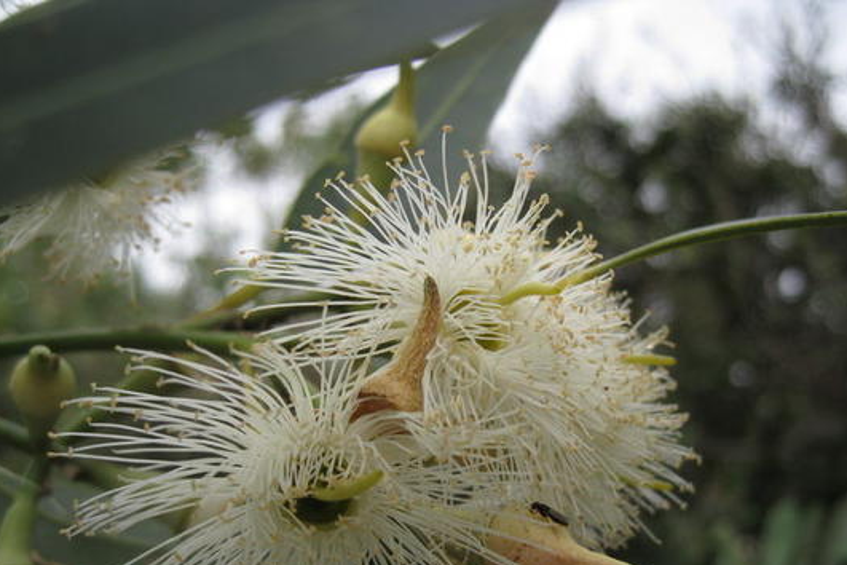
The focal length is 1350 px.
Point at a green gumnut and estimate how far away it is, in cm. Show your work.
Pixel: (388, 133)
Edge pixels: (369, 177), (410, 66)
Apparent size = √((410 − 369)² + (177 − 66)²) = 118 px
Actual size ≈ 1.1 cm
Distance from the camera = focal length × actual size ÷ apparent size = 1350 × 1.1 ÷ 118 = 12.6 cm
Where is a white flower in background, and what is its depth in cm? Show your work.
Pixel: (496, 334)
Edge pixels: (330, 187), (685, 487)
Apparent size = √((685 − 330)² + (487 − 187)²) = 465 px
Actual size ≈ 3.9 cm
Distance from the camera = focal length × actual size ÷ apparent size = 1350 × 3.9 ÷ 465 = 11.3 cm
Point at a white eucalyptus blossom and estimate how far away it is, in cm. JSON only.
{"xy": [291, 519], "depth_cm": 11.0}
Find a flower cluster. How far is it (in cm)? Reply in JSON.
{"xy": [399, 444], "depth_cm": 10.6}
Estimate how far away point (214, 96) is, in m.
0.069
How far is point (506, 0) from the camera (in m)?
0.070
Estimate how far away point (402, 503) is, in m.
0.108
